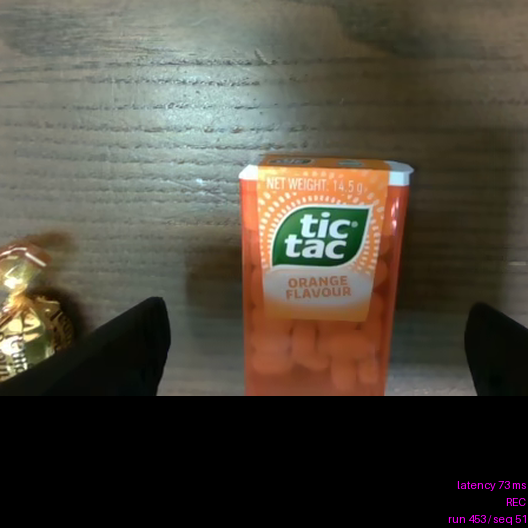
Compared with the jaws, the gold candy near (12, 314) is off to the left.
